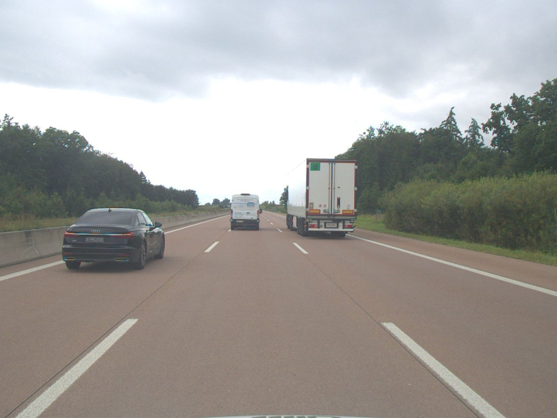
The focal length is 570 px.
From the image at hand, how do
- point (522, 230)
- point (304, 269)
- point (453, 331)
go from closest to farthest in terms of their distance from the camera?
1. point (453, 331)
2. point (304, 269)
3. point (522, 230)

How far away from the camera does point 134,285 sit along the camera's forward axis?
1109 centimetres

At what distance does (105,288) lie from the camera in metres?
10.7

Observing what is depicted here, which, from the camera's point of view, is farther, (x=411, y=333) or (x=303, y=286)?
(x=303, y=286)

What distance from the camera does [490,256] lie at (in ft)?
61.8

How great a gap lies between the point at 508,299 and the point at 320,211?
18.0 metres

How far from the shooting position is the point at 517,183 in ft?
94.1

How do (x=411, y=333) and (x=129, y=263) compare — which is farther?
(x=129, y=263)

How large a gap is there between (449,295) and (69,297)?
21.9 ft

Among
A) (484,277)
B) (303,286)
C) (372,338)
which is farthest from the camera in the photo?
(484,277)

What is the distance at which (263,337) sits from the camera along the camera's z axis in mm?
6811

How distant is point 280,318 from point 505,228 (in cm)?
2252

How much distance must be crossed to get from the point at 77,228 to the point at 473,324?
23.5 ft

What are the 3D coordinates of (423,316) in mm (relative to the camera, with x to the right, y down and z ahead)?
(2103, 1479, 8248)

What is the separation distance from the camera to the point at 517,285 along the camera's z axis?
11.9 metres

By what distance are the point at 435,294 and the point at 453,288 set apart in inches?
40.4

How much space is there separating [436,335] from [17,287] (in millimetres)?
7655

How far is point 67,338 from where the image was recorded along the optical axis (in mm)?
6630

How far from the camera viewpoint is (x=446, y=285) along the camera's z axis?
38.4 feet

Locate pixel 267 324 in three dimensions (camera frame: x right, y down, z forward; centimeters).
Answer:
(-14, 148, 757)

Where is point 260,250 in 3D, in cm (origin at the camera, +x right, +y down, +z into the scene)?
(-67, 144, 2076)

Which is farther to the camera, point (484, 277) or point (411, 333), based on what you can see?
point (484, 277)

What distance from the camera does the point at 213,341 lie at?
654 cm
